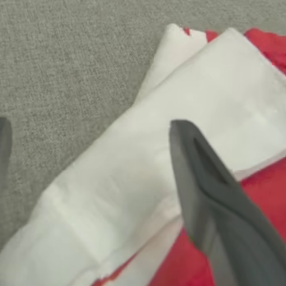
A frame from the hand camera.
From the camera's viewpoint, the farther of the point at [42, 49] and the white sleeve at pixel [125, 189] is the point at [42, 49].
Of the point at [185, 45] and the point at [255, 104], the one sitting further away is the point at [185, 45].
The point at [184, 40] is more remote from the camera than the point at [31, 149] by 4.1 centimetres.
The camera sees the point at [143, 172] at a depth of 13.5 centimetres.
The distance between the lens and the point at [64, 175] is 13.9 centimetres.
